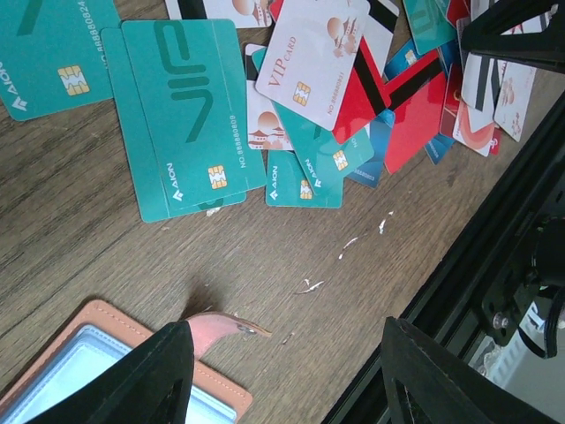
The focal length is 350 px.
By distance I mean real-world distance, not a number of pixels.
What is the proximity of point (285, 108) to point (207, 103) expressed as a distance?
0.043 meters

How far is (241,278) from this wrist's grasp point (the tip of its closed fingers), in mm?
98

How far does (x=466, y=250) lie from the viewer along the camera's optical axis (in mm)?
295

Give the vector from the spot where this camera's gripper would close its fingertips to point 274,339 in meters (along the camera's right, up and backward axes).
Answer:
(-0.007, -0.039, -0.109)

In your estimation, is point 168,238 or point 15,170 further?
point 168,238

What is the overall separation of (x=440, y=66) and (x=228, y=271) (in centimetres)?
21.3

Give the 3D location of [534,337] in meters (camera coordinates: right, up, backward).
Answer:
(0.260, -0.128, -0.357)

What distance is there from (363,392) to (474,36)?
0.858ft

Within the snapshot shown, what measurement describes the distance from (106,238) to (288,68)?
127 mm

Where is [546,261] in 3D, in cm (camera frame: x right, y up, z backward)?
(23.5, -4.1, -30.7)

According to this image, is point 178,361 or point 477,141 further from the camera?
point 477,141

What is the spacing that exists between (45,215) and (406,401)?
0.488 ft

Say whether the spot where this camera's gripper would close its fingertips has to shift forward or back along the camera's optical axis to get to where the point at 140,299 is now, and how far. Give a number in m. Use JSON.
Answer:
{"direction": "forward", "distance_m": 0.069}

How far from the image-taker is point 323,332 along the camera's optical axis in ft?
0.731

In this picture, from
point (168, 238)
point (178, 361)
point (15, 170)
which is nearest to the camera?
point (178, 361)

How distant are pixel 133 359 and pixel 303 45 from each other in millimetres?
179

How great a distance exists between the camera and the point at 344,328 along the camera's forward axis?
231 mm

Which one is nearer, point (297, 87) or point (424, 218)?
point (297, 87)

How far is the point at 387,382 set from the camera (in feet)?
0.306

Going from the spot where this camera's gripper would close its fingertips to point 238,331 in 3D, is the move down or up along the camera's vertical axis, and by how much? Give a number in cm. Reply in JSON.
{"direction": "down", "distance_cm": 2.9}

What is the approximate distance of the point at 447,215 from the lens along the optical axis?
0.907 feet

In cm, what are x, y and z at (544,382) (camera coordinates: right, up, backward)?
(28.9, -18.7, -38.2)

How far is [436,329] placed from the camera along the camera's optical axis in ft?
0.922

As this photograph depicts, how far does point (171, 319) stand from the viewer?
17.2 centimetres

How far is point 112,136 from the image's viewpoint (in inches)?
5.98

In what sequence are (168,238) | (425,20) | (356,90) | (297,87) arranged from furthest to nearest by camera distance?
(425,20) > (356,90) > (297,87) > (168,238)

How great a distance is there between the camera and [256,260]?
19.3cm
